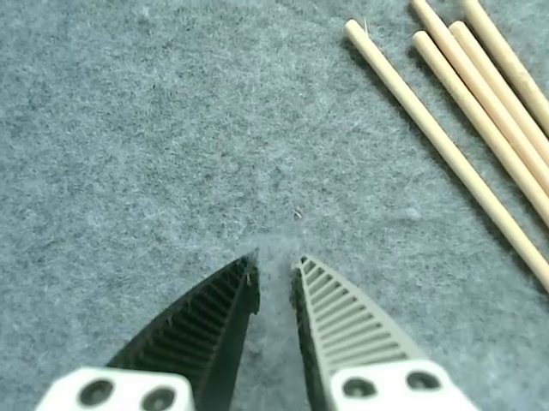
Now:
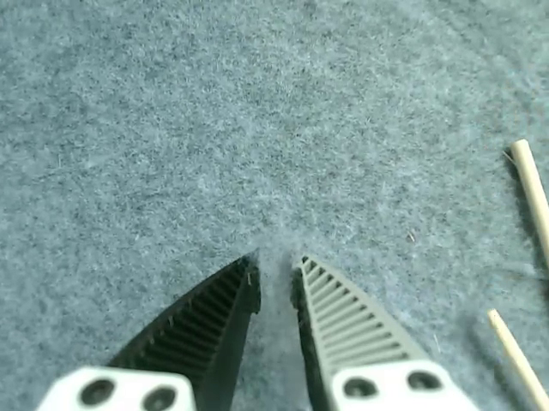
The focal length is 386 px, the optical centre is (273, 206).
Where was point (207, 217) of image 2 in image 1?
[104, 251]
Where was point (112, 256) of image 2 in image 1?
[28, 313]
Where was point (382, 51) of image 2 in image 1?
[223, 46]
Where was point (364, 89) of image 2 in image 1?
[217, 87]
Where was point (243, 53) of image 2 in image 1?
[94, 85]
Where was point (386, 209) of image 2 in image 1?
[268, 195]
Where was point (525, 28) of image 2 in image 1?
out of view
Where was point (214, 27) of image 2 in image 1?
[61, 69]
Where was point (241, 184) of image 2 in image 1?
[127, 210]
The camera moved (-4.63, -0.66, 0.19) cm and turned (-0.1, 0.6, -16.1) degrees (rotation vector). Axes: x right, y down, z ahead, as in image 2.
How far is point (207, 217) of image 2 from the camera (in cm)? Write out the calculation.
Same point in image 1: (104, 251)
Lens distortion: small
Corrected for the turn = (104, 251) rotated by (0.1, -0.6, 16.1) degrees = (93, 201)
Shift in x = 93 - 207 = -114 px
Pixels from centre = 93 - 273 = -180 px
Depth = (focal length * move right - pixels from centre * move ahead) / shift = (386 * (-4.63) - (-180) * 0.19) / (-114) = (-1787.18 - (-34.2)) / (-114) = -1752.98 / (-114) = 15.4 cm
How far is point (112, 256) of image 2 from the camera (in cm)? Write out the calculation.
Same point in image 1: (28, 313)
Lens distortion: small
Corrected for the turn = (28, 313) rotated by (0.1, -0.6, 16.1) degrees = (2, 240)
Shift in x = 2 - 112 = -110 px
Pixels from centre = 2 - 273 = -271 px
Depth = (focal length * move right - pixels from centre * move ahead) / shift = (386 * (-4.63) - (-271) * 0.19) / (-110) = (-1787.18 - (-51.49)) / (-110) = -1735.69 / (-110) = 15.8 cm
